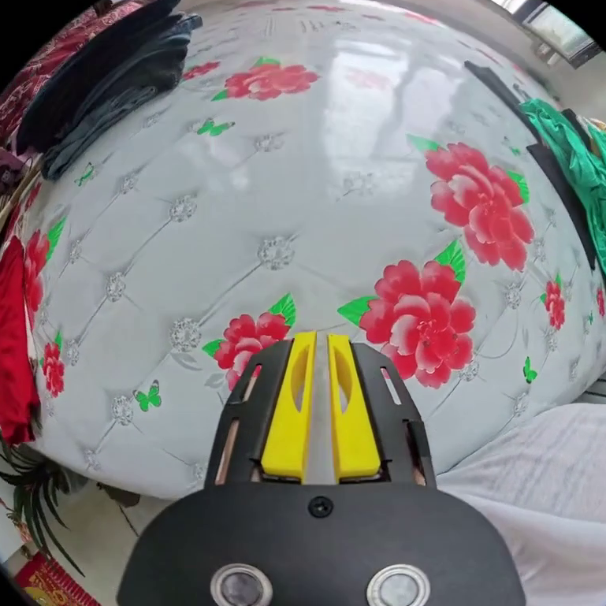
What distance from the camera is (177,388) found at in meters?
0.184

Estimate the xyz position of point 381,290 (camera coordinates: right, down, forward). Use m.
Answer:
(0.072, -0.013, 0.198)

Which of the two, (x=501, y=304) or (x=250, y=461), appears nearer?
(x=250, y=461)

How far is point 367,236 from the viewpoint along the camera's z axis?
0.677ft

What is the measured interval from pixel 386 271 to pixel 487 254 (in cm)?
14.0

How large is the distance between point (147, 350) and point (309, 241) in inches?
7.53

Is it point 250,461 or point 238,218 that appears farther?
point 238,218

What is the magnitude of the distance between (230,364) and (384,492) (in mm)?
171

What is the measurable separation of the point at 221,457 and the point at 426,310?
20.4 centimetres

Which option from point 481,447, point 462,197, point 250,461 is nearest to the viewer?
point 250,461

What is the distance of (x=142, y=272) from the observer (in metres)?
0.205

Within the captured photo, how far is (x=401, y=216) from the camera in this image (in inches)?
8.27

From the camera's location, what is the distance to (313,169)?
0.220m

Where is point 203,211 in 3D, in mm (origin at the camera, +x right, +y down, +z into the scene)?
(-104, -97, 214)

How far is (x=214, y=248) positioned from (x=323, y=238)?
10.4 centimetres

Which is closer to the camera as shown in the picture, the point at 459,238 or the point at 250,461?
the point at 250,461

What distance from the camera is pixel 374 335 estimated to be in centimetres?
19.1

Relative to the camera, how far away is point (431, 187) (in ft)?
0.711

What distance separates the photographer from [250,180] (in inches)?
8.61

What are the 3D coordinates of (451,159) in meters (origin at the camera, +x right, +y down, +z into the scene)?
(0.191, -0.202, 0.225)

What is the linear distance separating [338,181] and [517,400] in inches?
13.03

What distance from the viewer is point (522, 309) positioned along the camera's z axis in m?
0.192

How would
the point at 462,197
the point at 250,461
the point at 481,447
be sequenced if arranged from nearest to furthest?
1. the point at 250,461
2. the point at 481,447
3. the point at 462,197
